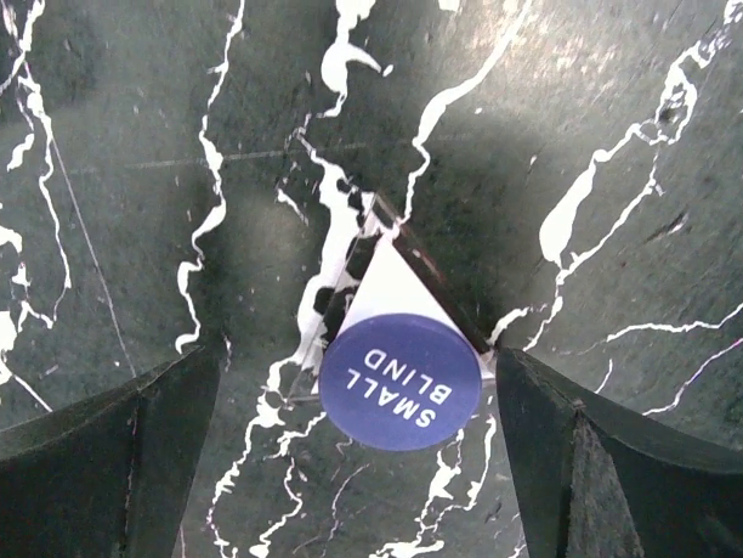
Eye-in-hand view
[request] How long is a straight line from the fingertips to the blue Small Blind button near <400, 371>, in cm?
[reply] about 1.4 centimeters
